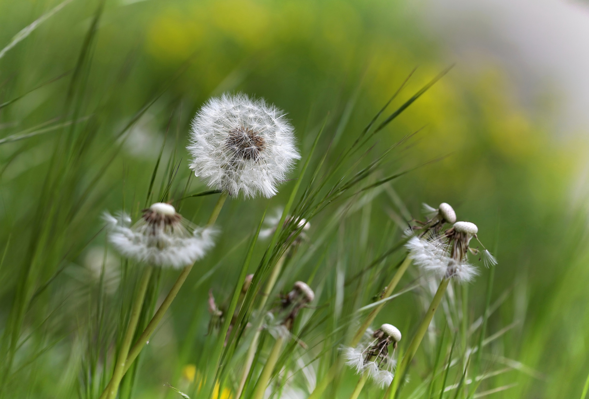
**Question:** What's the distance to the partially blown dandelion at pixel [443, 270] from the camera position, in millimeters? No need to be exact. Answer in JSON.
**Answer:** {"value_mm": 237}

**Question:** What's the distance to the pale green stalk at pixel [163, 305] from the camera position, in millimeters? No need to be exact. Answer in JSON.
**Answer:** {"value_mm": 219}

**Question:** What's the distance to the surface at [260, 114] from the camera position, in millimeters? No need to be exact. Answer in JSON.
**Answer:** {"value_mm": 277}

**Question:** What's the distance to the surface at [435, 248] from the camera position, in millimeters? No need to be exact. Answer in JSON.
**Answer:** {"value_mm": 253}

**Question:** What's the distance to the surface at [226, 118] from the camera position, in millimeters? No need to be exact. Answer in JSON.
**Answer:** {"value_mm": 271}

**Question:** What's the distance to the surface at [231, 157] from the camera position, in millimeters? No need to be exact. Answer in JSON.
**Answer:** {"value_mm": 250}

